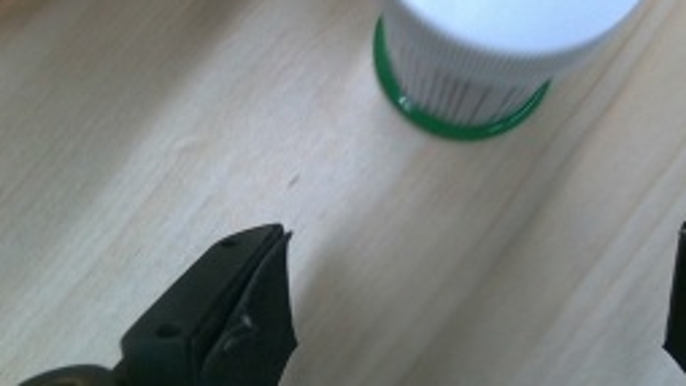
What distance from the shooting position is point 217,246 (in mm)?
91

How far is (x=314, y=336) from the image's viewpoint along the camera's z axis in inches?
4.91

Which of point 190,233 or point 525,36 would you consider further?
point 190,233

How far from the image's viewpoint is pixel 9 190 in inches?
5.16

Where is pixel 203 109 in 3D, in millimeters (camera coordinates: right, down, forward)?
(-29, -18, 131)

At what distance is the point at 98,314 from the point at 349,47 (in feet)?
0.25

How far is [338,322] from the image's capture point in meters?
0.12

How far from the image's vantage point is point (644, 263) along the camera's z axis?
0.12m

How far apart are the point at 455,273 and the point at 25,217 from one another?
9.0cm

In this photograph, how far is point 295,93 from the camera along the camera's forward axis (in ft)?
0.43

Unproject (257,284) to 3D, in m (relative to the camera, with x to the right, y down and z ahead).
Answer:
(-0.012, 0.013, 0.084)

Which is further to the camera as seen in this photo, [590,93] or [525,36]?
[590,93]

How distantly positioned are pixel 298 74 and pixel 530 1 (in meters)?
0.07

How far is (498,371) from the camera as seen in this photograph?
0.12 m

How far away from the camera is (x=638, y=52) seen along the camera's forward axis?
12.8cm

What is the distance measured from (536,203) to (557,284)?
18mm

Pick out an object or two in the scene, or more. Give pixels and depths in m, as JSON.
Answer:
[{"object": "bottle", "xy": [487, 14], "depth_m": 0.072}]

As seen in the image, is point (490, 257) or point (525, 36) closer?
point (525, 36)
